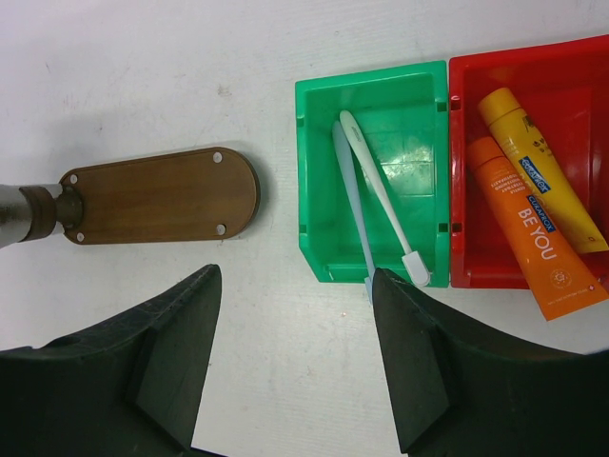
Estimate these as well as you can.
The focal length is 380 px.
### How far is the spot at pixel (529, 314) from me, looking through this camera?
32.9 cm.

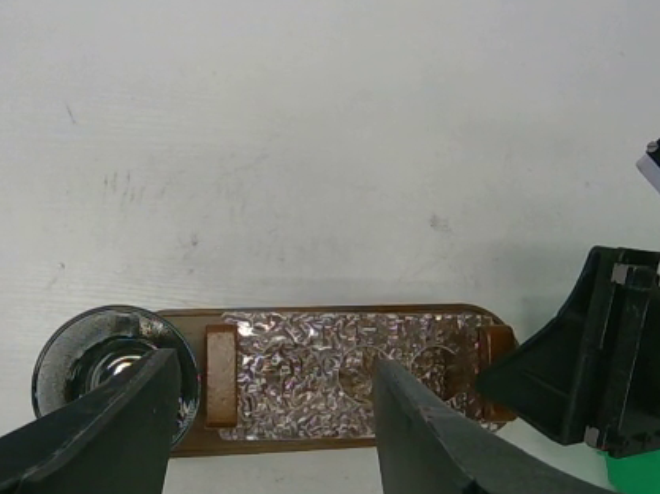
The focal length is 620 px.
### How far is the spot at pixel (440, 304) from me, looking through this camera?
46.5 cm.

